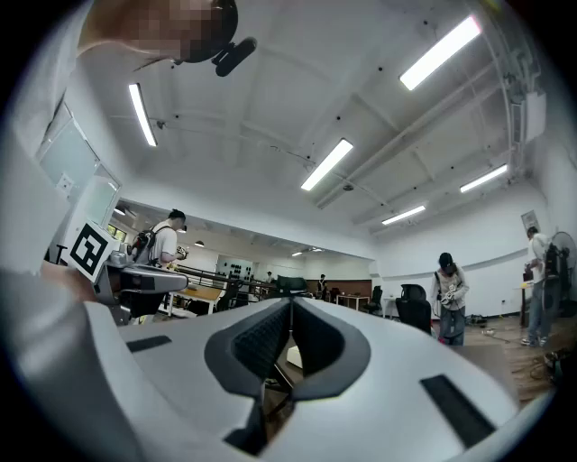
Report the depth difference of pixel <259, 251> with respect to pixel <307, 229>. Give it in metres.
Answer: about 1.63 metres
depth check: pixel <380, 180> beyond pixel <407, 224>?
Answer: no
Please identify which of pixel <406, 226> and pixel <325, 169> is nearest the camera.
Answer: pixel <325, 169>
Measure the straight-line distance from pixel <407, 224> to pixel <359, 150>. Give it in metres.
Answer: about 2.97 metres
Measure pixel <380, 180> to pixel <325, 169>, straight line. Give it in metres.
Answer: about 1.81 metres
